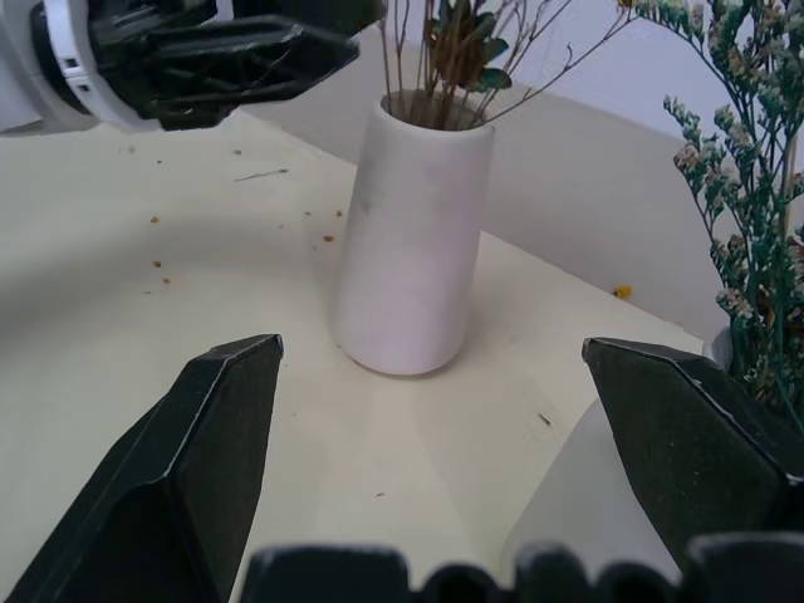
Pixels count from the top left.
The white vase at (x=400, y=313): how wide (cm)? Digits only.
6.8
From the camera, how far is the white vase at (x=400, y=313) (cm)? Digits only.
26.1
